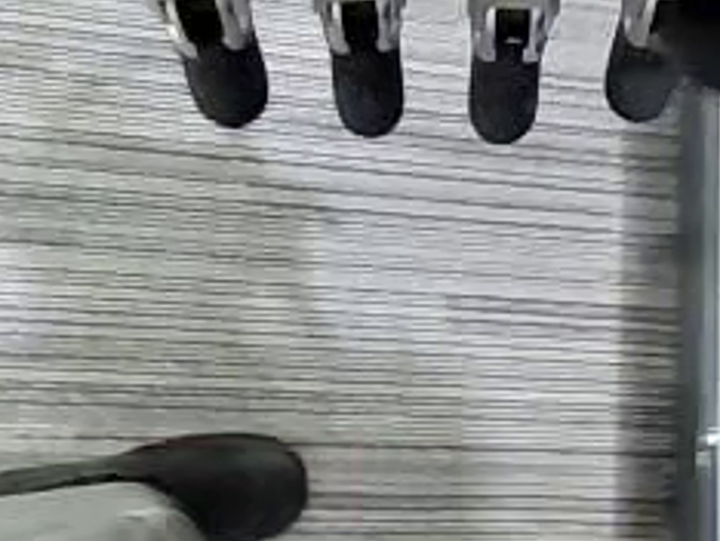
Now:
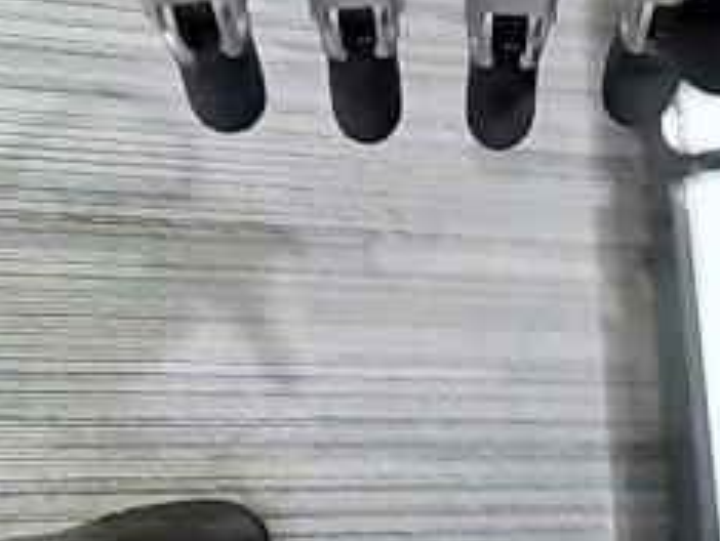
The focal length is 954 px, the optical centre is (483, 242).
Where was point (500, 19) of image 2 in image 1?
on the gripper
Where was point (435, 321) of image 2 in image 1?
[450, 21]
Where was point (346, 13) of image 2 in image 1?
on the gripper
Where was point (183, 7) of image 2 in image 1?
on the gripper
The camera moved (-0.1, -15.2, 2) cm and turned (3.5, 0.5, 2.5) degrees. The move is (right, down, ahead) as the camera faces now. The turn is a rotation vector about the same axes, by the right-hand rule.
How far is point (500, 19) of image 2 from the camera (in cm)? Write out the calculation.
Same point in image 1: it moves with the camera, so can't triangulate
Estimated depth ≈ 15.5 cm
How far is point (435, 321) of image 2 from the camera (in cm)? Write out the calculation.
Same point in image 1: (450, 21)
Lens distortion: small
Corrected for the turn = (450, 21) rotated by (-3.5, -0.5, -2.5) degrees = (434, 83)
Parallax in y = 83 − 321 = -238 px
Pixels from centre = 83 − 242 = -159 px
Depth = (focal length × move down − pixels from centre × move ahead) ÷ parallax = (954 × (-15.2) − (-159) × 2) ÷ (-238) = (-14500.8 − (-318)) ÷ (-238) = -14182.8 ÷ (-238) = 59.6 cm
